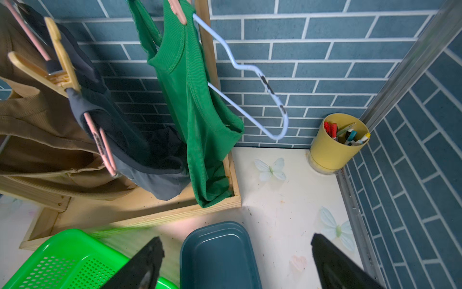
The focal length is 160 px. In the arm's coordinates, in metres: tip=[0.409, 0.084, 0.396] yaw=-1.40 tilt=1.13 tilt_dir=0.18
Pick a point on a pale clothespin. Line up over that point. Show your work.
Pale clothespin: at (63, 80)
Spot straight below the gripper: (238, 275)
Error right in the image ≈ -0.165 m
Error up in the image ≈ 0.125 m
Image right, in the arm's axes = (cos(yaw), sin(yaw)) = (cos(-1.40), sin(-1.40)) = (0.170, -0.985)
Image up, in the arm's axes = (-sin(yaw), cos(yaw)) = (0.985, 0.170)
Move = error right · image right + error up · image up = -0.165 · (0.170, -0.985) + 0.125 · (0.985, 0.170) = (0.095, 0.184) m
Target = tip + move = (0.409, 0.084) + (0.095, 0.184) = (0.504, 0.268) m
Length of the move = √(0.095² + 0.184²) = 0.207 m
Lined up already (within 0.02 m)? 0.207 ≥ 0.02, so no
